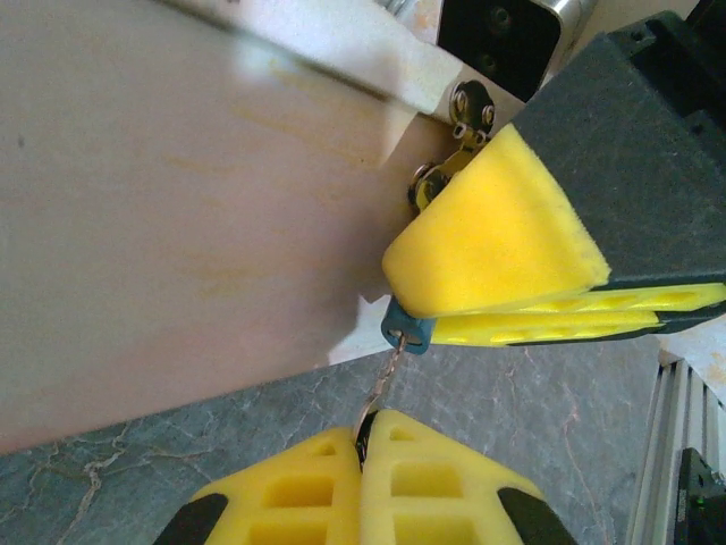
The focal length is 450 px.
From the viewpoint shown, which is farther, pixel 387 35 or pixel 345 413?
pixel 345 413

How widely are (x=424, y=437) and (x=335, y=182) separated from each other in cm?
5.3

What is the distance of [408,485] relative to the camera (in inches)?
2.71

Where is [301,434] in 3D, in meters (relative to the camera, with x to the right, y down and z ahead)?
(-0.028, 0.079, 0.220)

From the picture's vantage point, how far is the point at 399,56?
0.086m

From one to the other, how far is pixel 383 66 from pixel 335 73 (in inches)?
0.45

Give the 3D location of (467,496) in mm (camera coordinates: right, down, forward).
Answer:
(16, 32, 64)

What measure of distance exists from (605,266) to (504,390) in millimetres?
293

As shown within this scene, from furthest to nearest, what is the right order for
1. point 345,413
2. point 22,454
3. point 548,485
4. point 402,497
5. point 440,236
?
point 548,485 → point 345,413 → point 22,454 → point 440,236 → point 402,497

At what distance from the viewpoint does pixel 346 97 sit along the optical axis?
8.4cm

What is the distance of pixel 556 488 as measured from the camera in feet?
1.027

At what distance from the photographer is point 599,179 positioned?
2.92 inches

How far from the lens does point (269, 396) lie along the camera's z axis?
8.73 inches

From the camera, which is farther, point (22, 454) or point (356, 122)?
point (22, 454)

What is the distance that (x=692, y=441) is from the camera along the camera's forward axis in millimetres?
495

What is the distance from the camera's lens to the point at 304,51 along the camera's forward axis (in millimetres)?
72

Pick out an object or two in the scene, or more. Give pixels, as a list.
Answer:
- key [385, 380]
- pink tin [171, 204]
- padlock [407, 329]

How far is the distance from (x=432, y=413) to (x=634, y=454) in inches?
9.91
